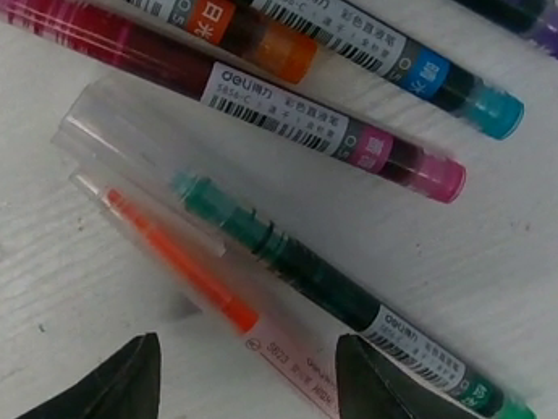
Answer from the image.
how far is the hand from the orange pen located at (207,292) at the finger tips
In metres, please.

0.011 metres

